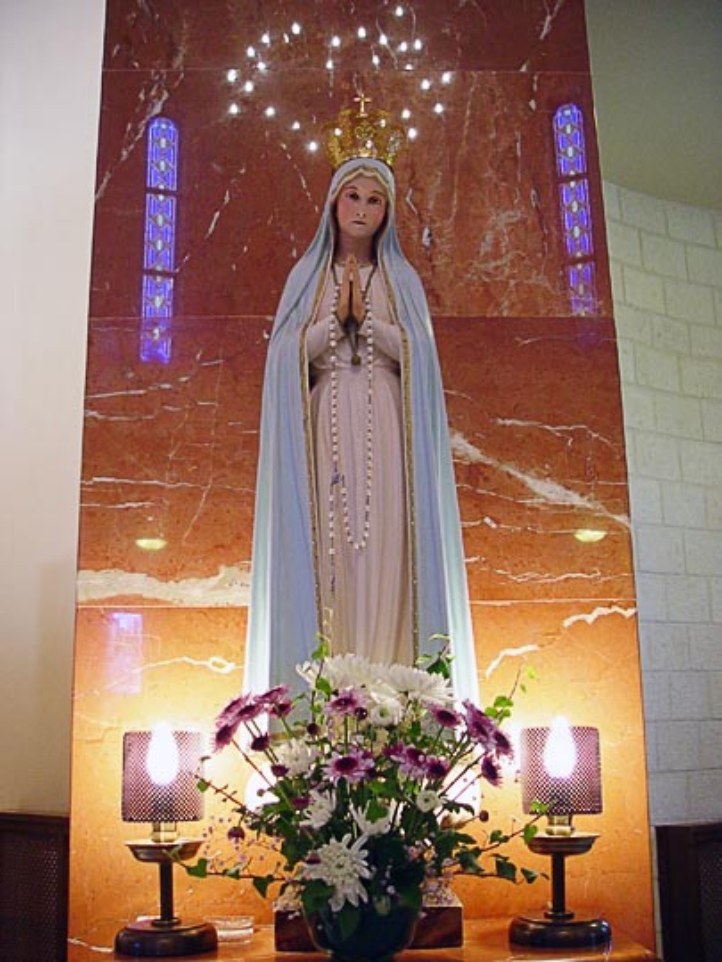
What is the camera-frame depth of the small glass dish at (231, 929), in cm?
332.5
